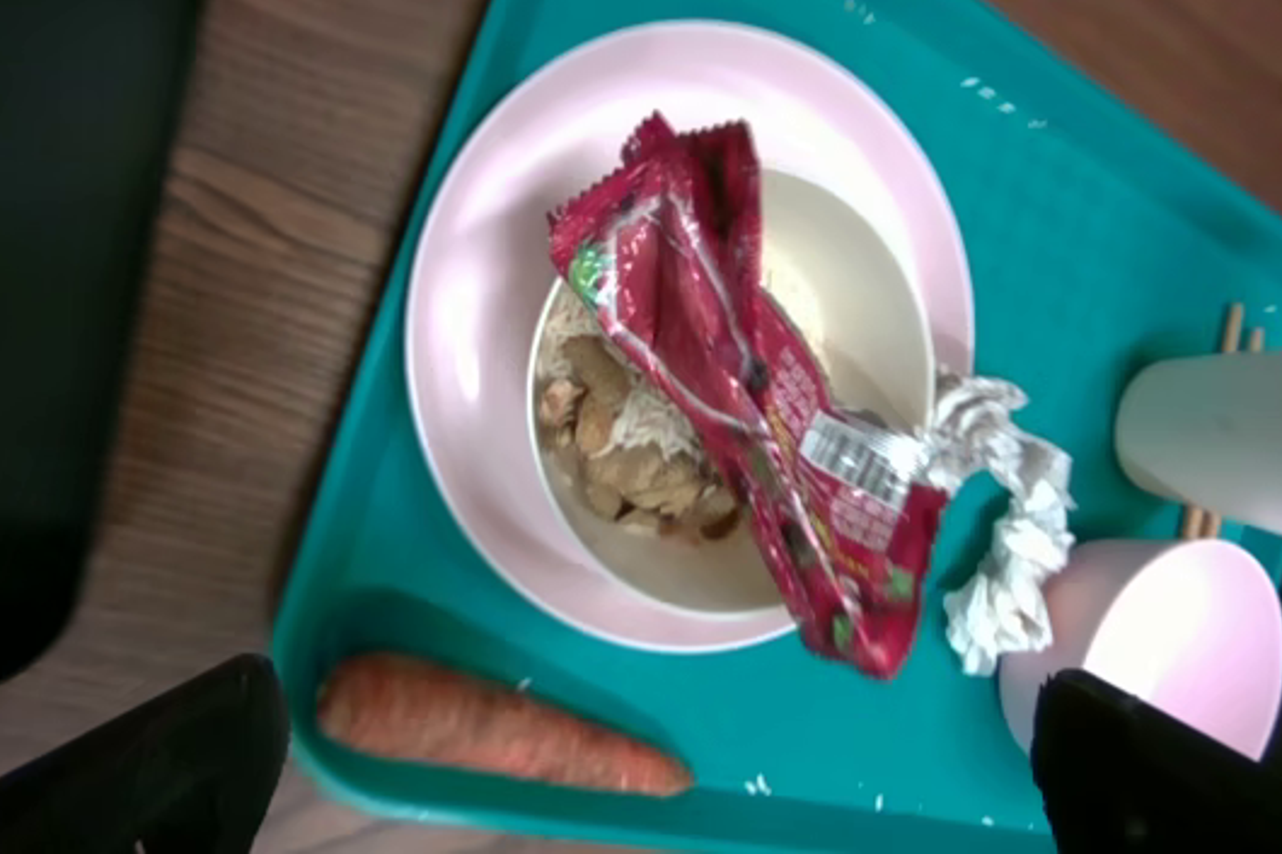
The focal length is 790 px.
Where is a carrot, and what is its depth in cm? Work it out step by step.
Location: (405, 710)
Edge pixels: (500, 771), (513, 690)
Size in pixels = sqrt((513 - 500)**2 + (771 - 690)**2) = 82 px
Physical size ~ 2.2 cm
Distance from the camera = focal length * physical size / size in pixels = 790 * 2.2 / 82 = 21.2 cm
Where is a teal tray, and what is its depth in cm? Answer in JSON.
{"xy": [1121, 240], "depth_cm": 32.7}
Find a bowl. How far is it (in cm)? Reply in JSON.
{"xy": [1162, 608], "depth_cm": 31.7}
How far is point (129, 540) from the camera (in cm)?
20.2
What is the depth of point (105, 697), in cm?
20.3
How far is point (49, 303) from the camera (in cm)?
18.9
